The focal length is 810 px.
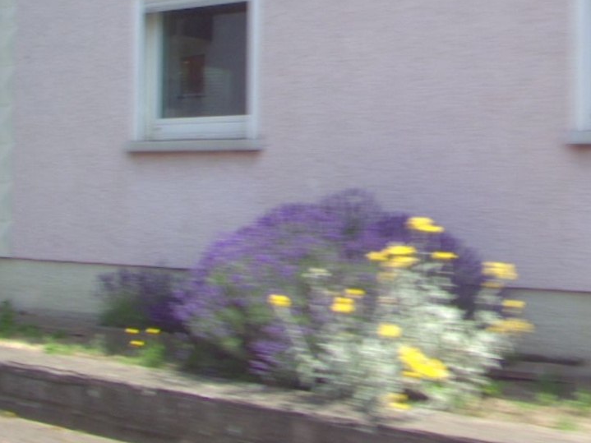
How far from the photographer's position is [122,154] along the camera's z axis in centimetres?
698

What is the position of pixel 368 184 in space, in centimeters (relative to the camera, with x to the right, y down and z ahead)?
(52, -25, 566)

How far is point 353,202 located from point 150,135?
2163 mm

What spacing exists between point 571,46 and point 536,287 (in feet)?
4.85

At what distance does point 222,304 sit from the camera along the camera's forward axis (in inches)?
195

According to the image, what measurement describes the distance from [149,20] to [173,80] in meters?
0.54

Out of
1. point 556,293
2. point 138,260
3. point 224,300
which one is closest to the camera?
point 224,300

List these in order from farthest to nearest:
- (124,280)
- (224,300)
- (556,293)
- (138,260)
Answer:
(138,260) → (124,280) → (556,293) → (224,300)

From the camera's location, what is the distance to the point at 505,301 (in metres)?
4.93

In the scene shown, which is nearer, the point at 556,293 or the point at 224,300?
the point at 224,300

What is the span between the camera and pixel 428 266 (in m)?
4.65

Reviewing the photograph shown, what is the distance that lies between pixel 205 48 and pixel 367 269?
5960 millimetres

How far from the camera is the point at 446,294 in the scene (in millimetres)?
4356

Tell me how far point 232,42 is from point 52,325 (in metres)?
4.38

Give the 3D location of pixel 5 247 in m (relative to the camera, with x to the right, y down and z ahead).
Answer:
(-2.53, 0.21, 7.80)

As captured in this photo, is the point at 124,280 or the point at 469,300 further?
the point at 124,280

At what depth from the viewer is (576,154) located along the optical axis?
4767 millimetres

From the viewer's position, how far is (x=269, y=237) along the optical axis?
4955mm

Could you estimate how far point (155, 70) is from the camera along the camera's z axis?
6.98 m

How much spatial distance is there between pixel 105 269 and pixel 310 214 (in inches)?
105

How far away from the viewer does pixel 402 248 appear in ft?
12.6

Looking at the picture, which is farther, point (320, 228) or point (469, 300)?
point (320, 228)

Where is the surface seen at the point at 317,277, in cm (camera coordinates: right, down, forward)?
(13, 29, 450)
